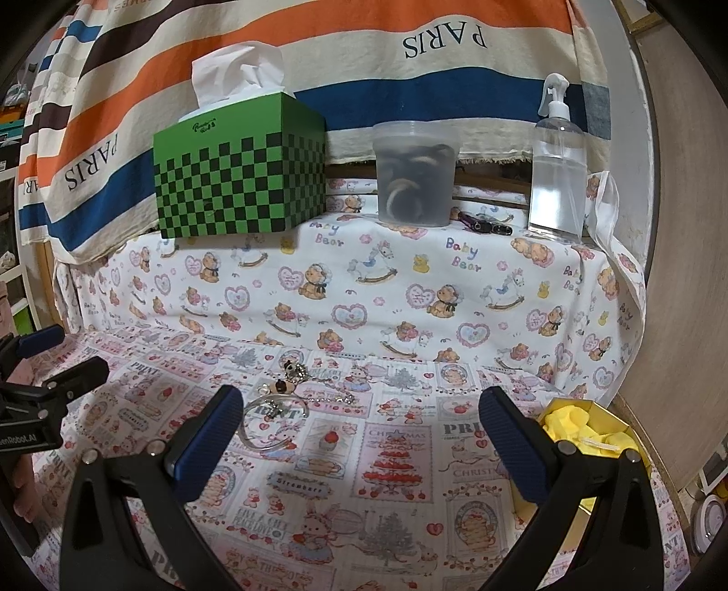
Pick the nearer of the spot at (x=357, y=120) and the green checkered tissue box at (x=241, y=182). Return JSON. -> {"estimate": "green checkered tissue box at (x=241, y=182)"}
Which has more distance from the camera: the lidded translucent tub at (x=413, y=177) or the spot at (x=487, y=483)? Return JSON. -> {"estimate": "lidded translucent tub at (x=413, y=177)"}
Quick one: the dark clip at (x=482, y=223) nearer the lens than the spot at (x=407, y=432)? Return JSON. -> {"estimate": false}
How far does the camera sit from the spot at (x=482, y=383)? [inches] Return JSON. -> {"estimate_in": 9.9}
